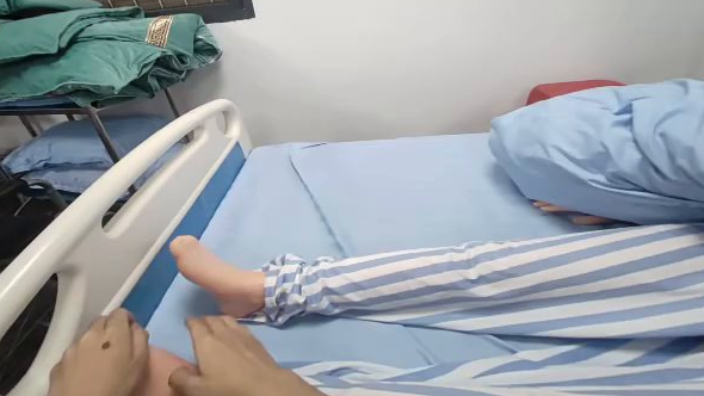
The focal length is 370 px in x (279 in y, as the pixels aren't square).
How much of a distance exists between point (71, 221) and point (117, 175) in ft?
0.34

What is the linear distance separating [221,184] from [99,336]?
1.749 feet

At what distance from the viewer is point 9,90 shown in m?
0.95

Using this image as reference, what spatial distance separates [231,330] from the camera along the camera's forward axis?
47.7cm

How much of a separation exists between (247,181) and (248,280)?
0.41 metres

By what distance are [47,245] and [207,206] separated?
42.0cm

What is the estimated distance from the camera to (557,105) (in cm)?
71.2

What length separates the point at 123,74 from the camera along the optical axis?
0.86 metres

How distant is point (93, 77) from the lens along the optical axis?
2.588 ft

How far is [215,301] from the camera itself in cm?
65.1

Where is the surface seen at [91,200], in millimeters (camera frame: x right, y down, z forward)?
(-336, 7, 465)

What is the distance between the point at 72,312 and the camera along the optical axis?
480mm

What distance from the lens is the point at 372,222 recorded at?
781 mm

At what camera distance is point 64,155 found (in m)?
1.28

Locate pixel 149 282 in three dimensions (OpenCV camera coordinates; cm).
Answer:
(-31.7, 16.9, 62.1)

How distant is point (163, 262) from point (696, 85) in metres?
0.90

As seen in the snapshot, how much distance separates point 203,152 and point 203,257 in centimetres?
30.4

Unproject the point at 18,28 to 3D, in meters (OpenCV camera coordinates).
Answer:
(-0.966, -0.618, 0.825)
